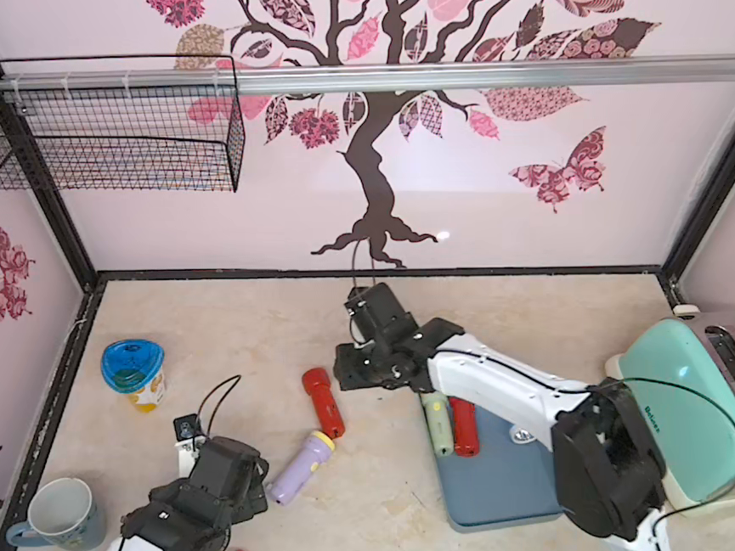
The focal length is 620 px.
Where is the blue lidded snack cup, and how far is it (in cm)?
(132, 367), 96.1 cm
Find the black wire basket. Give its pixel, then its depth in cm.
(15, 140), 97.6 cm
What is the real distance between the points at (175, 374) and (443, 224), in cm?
58.7
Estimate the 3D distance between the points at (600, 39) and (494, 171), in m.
0.267
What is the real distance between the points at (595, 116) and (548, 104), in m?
0.086
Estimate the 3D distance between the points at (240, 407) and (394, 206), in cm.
47.8
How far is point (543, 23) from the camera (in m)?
0.912
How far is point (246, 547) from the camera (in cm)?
88.4
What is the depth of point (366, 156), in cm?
109.2
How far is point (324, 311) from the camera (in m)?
1.180
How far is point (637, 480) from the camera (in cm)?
57.8
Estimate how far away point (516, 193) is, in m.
1.161
